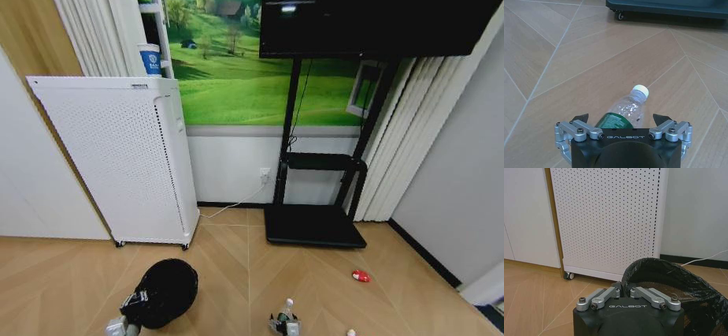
From the trash bin located at column 668, row 280 to the surface at column 719, row 235 it is 89 cm.
By my estimate, the trash bin located at column 668, row 280 is 29 cm from the camera.
Going straight from the surface at column 599, row 206 to the surface at column 592, row 255 covers 26 cm.
The surface at column 561, row 262 has a depth from the camera of 84 cm.
In the comparison between the surface at column 531, row 257 and the surface at column 599, row 206, the closer to the camera is the surface at column 599, row 206.
Along the camera's viewing axis, the surface at column 592, row 255 is 74 cm out.
The straight-line distance between the surface at column 531, row 257 and the surface at column 583, row 264 is 39 cm.
